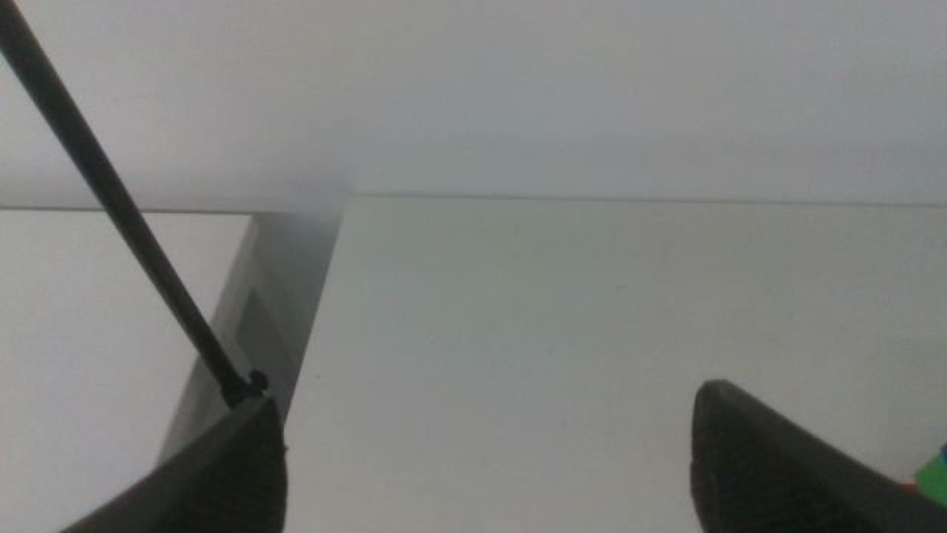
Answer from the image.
**Question:** tool tip to the thin black pole seen at x=27, y=59, in tool frame
Use centimetres.
**Answer:** 21.7 cm left / 5.0 cm up / 23.5 cm forward

